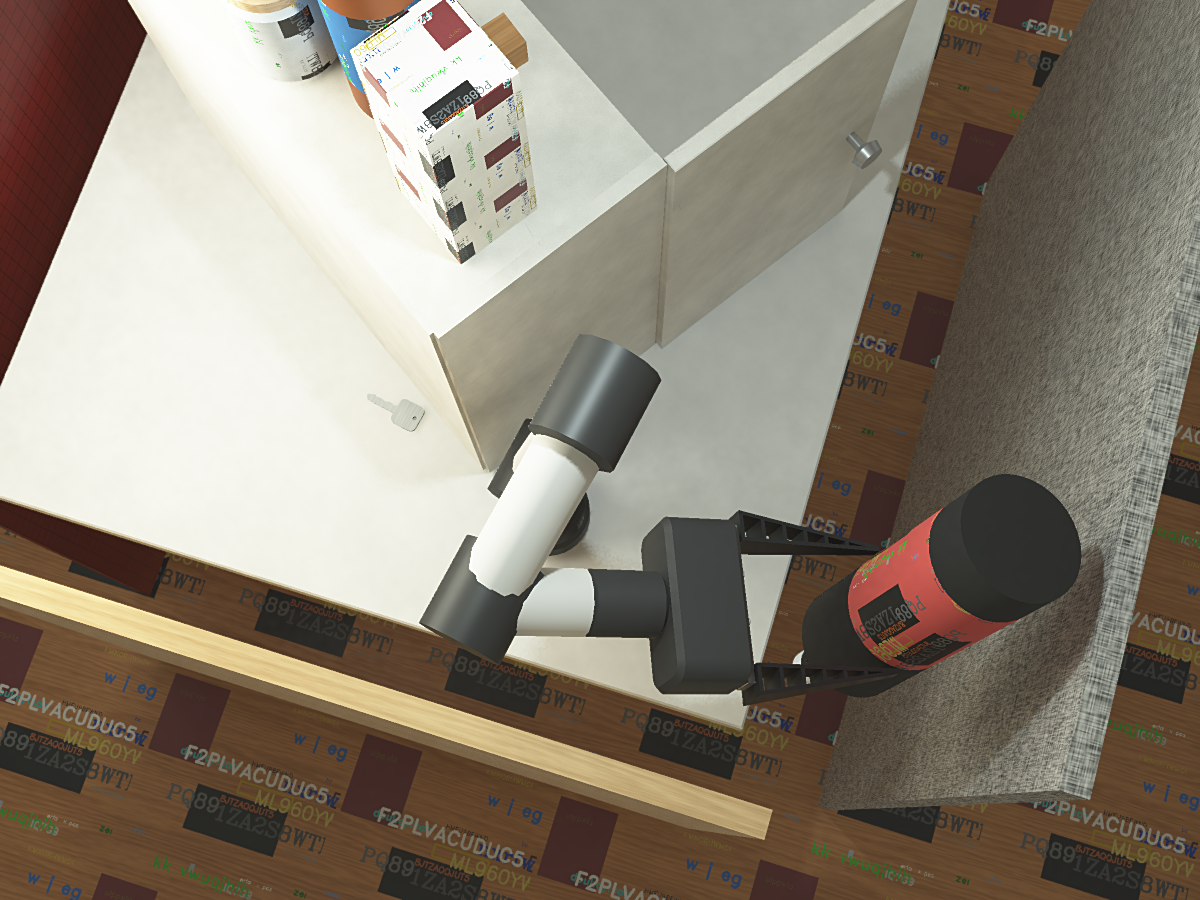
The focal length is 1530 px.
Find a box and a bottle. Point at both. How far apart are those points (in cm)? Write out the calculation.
Box: pixel (450, 123), depth ~ 87.6 cm
Bottle: pixel (946, 583), depth ~ 98.4 cm
Difference across the image ~ 41.2 cm
Depth difference = 98.4 - 87.6 = 10.8 cm
Straight-line distance = sqrt(difference across the image**2 + depth difference**2) = sqrt(41.2**2 + 10.8**2) = 42.6 cm
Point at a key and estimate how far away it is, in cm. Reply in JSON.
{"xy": [401, 412], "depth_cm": 147.8}
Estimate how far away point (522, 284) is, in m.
1.083
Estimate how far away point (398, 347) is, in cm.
134.6
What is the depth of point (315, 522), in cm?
145.7
